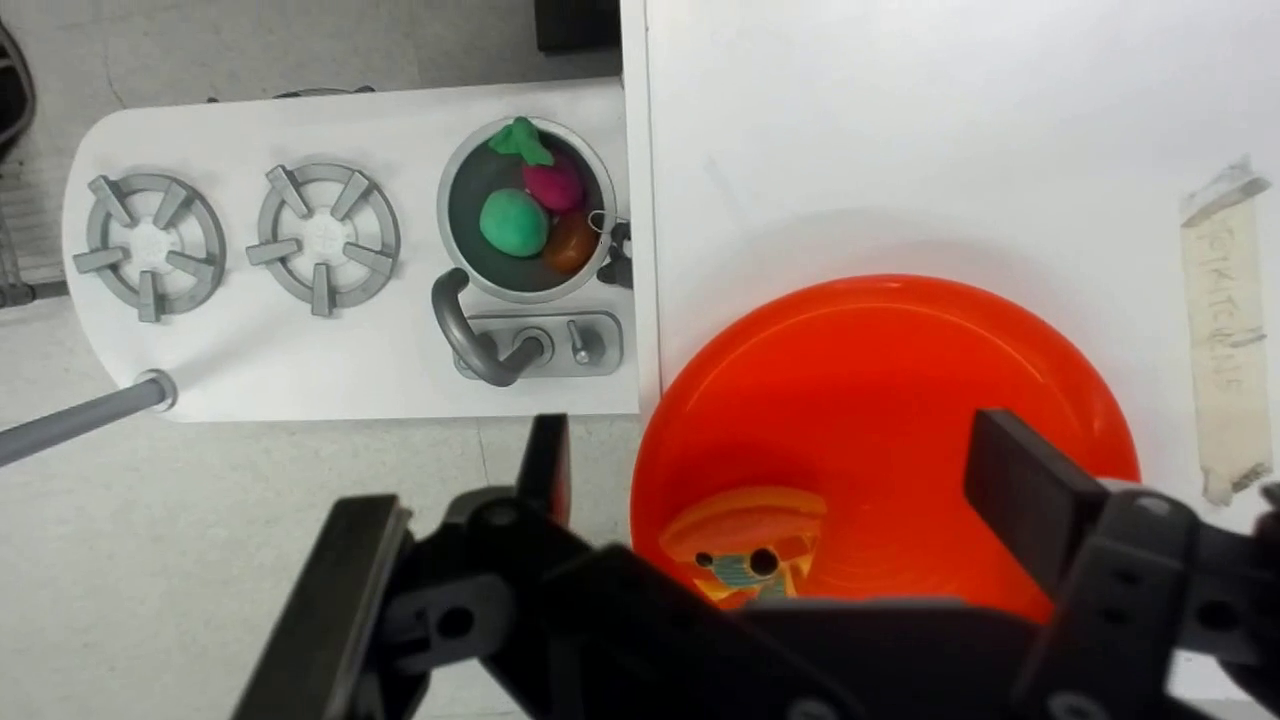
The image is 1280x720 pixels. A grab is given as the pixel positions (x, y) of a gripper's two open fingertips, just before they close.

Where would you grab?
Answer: [[453, 358], [496, 319]]

